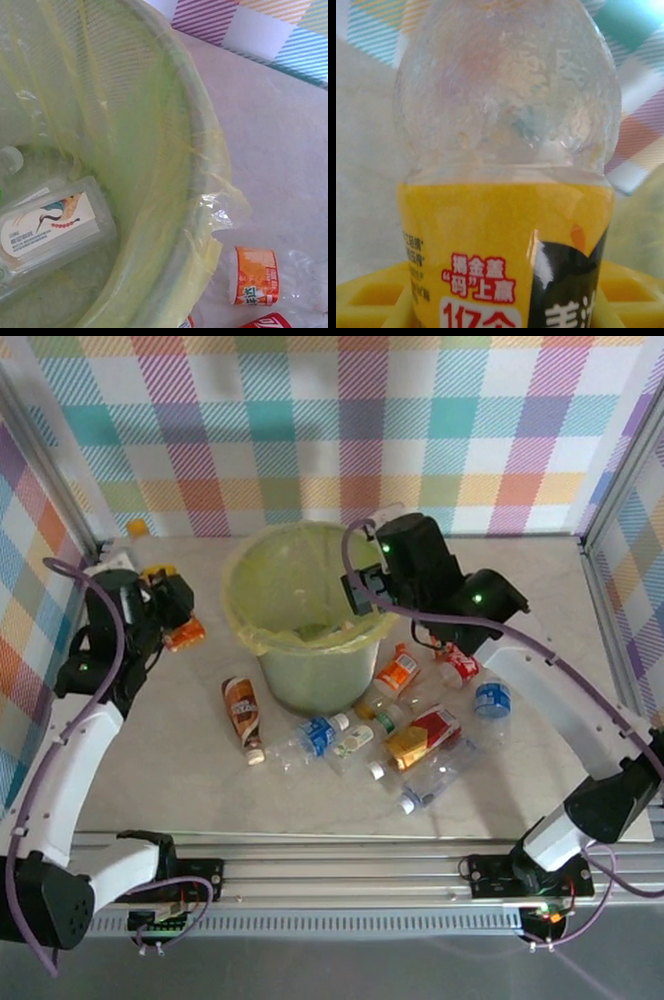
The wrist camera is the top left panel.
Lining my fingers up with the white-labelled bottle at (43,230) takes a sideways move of 9.4 cm to the left.
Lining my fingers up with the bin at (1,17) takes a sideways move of 11.4 cm to the left.
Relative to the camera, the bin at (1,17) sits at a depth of 26.5 cm.
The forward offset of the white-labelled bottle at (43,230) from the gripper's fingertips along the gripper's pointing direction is 15.8 cm.
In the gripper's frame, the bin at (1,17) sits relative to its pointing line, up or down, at 1.7 cm up.
